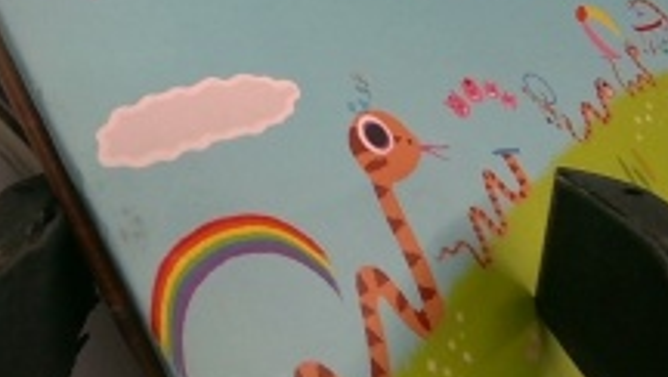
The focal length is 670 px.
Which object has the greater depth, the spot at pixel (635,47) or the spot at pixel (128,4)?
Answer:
the spot at pixel (635,47)
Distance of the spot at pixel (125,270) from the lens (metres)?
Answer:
about 0.069 m
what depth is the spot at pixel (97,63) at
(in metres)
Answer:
about 0.075 m
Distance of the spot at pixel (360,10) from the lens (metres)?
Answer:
about 0.103 m
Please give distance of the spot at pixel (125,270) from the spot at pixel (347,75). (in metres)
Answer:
about 0.044 m
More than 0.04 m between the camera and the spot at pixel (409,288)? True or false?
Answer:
true
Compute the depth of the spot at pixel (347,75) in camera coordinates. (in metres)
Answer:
about 0.096 m
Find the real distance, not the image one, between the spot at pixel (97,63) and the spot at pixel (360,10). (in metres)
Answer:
about 0.044 m
